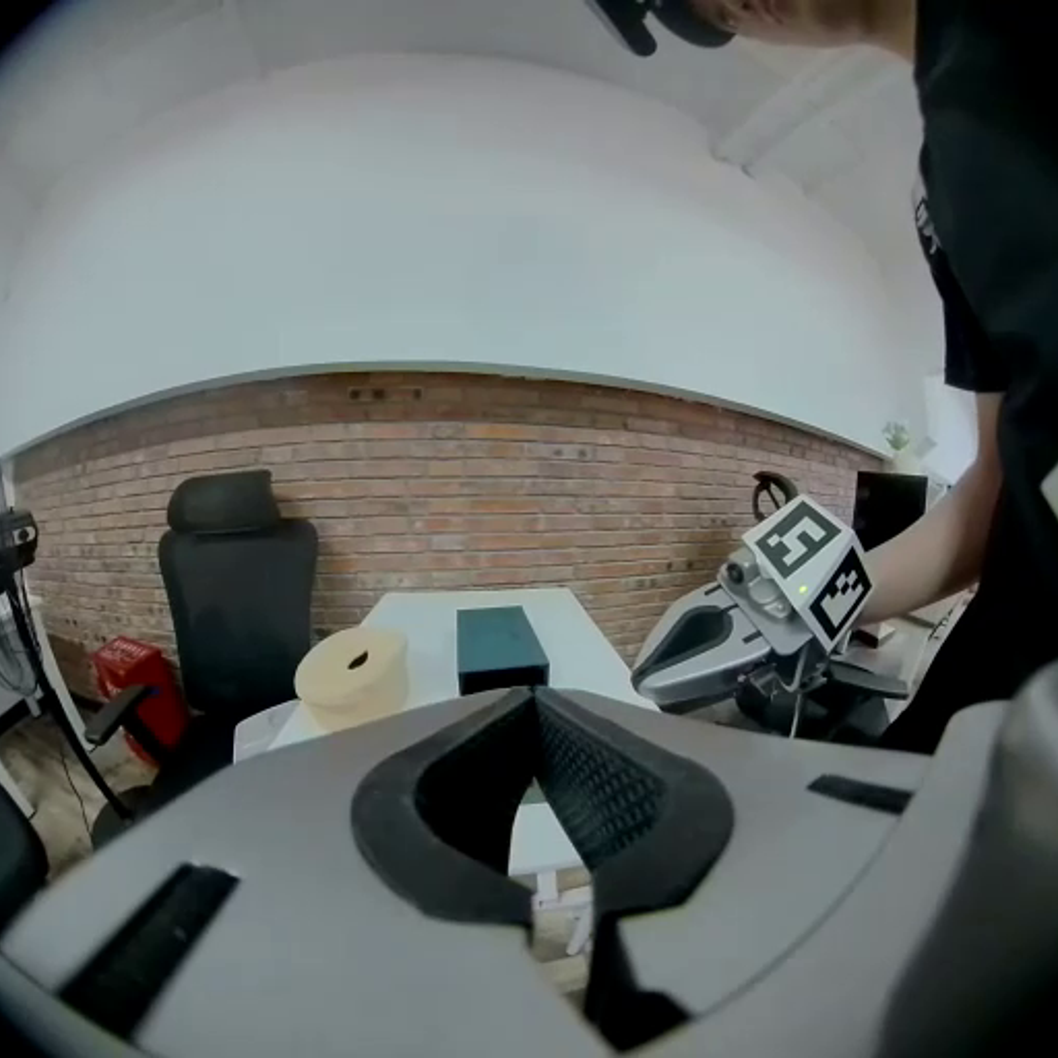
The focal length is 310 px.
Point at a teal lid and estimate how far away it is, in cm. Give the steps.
Position in the image: (503, 645)
Edges: (457, 652), (540, 644)
Span in pixels = √((540 - 457)² + (652 - 644)²) = 83 px
Real span ≈ 14.8 cm
Depth = focal length × real span / span in pixels = 310 × 14.8 / 83 = 55.3 cm
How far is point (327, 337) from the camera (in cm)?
69.6
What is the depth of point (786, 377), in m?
1.041
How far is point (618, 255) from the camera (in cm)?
81.6
